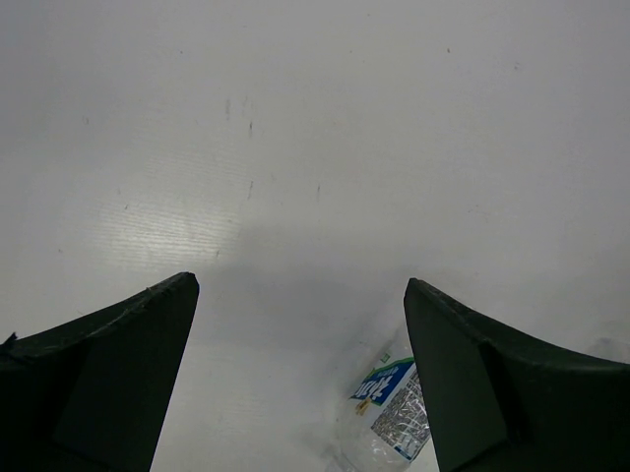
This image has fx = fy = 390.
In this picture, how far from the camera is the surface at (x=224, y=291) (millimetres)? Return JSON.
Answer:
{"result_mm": 352}
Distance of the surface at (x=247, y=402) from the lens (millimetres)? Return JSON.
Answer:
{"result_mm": 353}
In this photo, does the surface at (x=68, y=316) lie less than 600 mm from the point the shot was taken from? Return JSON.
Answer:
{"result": true}
